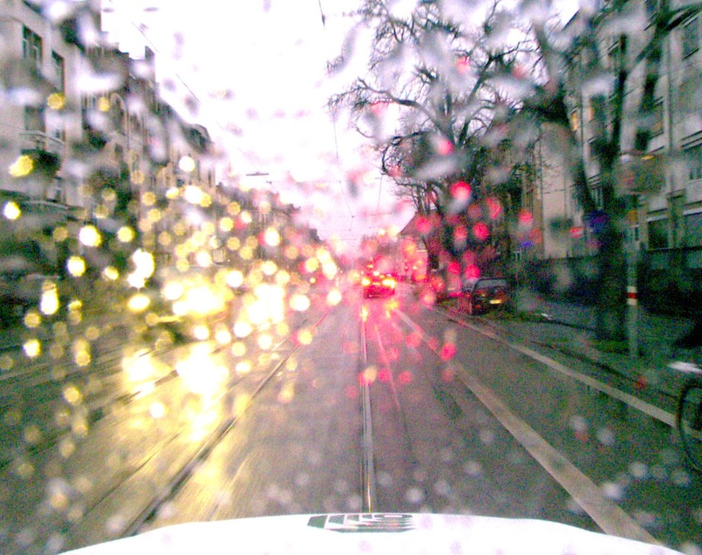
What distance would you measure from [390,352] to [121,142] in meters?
39.6

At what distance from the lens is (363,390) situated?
847 cm

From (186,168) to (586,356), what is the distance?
5348cm

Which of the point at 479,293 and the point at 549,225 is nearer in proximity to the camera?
the point at 479,293

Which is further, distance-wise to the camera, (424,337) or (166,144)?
(166,144)

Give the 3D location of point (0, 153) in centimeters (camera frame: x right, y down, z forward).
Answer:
(-1682, -586, 3076)

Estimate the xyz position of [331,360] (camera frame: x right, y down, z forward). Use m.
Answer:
(-0.35, 1.45, 11.39)

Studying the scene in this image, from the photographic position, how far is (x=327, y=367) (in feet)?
34.7

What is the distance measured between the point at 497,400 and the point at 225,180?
22.5 meters

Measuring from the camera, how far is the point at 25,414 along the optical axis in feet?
24.4

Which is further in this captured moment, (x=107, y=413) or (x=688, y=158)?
(x=688, y=158)

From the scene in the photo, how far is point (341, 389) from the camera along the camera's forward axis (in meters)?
8.45

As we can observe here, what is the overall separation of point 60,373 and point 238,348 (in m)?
3.80

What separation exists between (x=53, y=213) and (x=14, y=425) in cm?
3104

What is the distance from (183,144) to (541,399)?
5925 centimetres

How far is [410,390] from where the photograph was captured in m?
8.44

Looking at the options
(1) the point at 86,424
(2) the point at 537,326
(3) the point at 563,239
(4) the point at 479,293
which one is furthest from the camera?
(3) the point at 563,239

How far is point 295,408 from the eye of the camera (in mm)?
7392

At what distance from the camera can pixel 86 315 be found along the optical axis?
84.3ft

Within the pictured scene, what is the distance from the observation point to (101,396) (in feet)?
27.8

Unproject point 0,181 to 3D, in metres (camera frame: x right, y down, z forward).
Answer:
(-16.77, -4.53, 30.68)

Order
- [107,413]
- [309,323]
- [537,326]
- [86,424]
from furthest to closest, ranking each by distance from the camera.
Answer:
[309,323] > [537,326] > [107,413] > [86,424]

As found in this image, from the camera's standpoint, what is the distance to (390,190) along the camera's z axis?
54747mm
